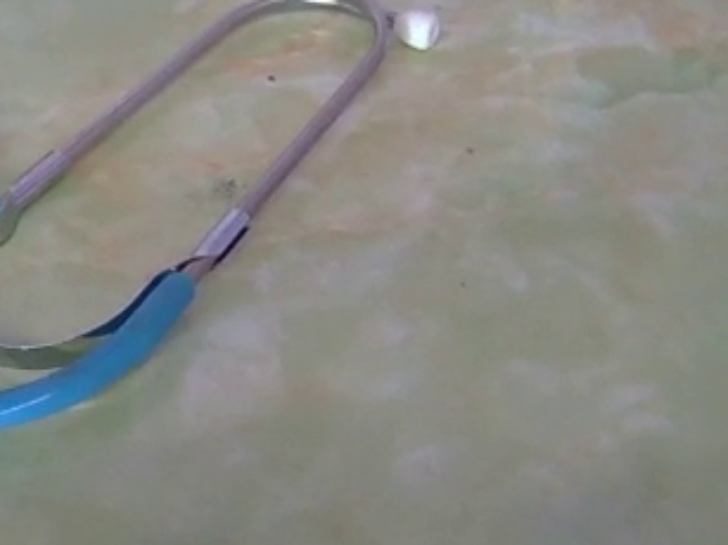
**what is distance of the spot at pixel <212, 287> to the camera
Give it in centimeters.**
The estimated depth of the spot at pixel <212, 287> from the camera is 22.2 centimeters.

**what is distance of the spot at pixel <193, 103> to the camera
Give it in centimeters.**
The estimated depth of the spot at pixel <193, 103> from the camera is 27.1 centimeters.

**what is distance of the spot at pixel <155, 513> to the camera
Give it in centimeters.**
The estimated depth of the spot at pixel <155, 513> from the camera is 18.1 centimeters.

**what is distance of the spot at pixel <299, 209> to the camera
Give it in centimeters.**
The estimated depth of the spot at pixel <299, 209> from the camera is 24.1 centimeters.

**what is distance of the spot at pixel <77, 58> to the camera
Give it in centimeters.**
The estimated depth of the spot at pixel <77, 58> from the camera is 28.7 centimeters.

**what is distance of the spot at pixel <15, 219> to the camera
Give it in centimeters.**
The estimated depth of the spot at pixel <15, 219> from the camera is 23.3 centimeters.

